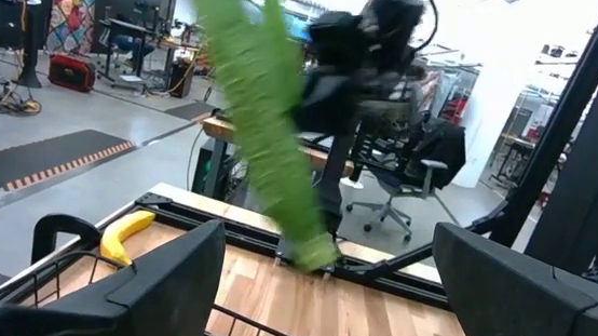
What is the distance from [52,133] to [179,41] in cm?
288.8

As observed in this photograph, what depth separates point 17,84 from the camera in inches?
164.66

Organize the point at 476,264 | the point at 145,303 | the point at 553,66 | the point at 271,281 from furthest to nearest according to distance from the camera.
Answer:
the point at 553,66
the point at 271,281
the point at 476,264
the point at 145,303

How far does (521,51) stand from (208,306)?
5819 mm

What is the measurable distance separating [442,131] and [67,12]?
523.4 centimetres

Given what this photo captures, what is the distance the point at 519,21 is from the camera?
4.680m

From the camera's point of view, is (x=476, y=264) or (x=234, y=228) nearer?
(x=476, y=264)

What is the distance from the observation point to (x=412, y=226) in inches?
139.26

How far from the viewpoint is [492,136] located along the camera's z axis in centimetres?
503.1

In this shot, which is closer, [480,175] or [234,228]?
[234,228]

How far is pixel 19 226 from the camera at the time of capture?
1946 mm

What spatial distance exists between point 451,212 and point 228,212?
3.917 metres

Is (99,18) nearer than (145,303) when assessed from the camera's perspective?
No

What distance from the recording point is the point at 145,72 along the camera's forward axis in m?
5.704

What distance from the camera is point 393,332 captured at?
2.022 feet

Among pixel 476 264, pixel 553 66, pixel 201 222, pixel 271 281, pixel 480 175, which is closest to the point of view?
pixel 476 264

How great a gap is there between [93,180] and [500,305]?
307.3cm

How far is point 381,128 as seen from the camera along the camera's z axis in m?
0.367

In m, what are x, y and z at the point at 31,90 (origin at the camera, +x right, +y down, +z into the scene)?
(-3.269, -0.949, 4.307)

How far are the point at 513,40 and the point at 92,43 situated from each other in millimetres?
6051

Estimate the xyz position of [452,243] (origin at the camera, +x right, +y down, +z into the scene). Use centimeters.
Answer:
(4.2, 2.0, 9.3)

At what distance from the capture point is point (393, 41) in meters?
0.365

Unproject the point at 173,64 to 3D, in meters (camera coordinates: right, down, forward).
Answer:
(-2.033, -1.674, 5.711)
